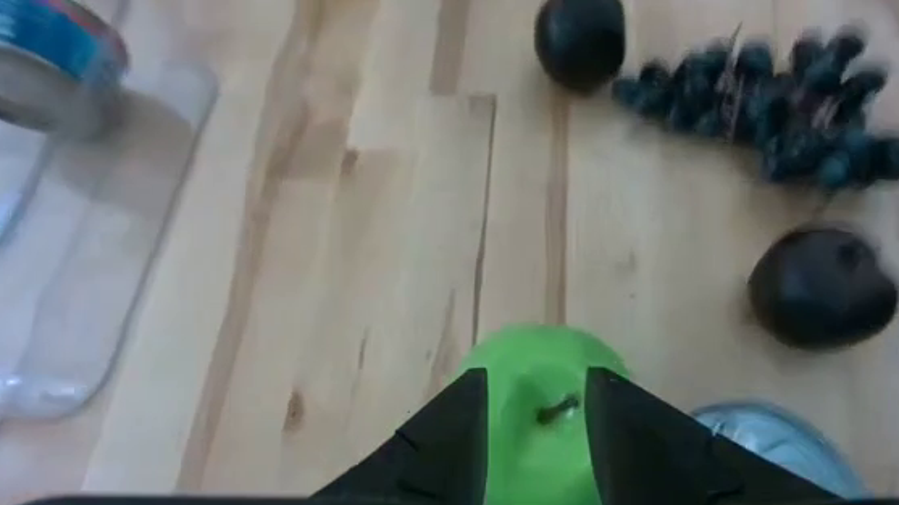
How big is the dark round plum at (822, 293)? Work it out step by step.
Real size ~ 5.3 cm
Opposite edges: (784, 235), (854, 342)
Apparent size = sqrt((854 - 784)**2 + (342 - 235)**2) = 128 px
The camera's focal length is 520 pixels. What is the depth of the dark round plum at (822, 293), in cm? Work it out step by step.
Distance from the camera = focal length * real size / apparent size = 520 * 5.3 / 128 = 21.5 cm
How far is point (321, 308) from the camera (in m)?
0.268
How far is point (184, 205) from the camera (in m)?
0.295
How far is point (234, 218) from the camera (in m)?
0.291
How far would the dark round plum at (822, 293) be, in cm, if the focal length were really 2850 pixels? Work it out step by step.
Distance from the camera = focal length * real size / apparent size = 2850 * 5.3 / 128 = 118.0 cm
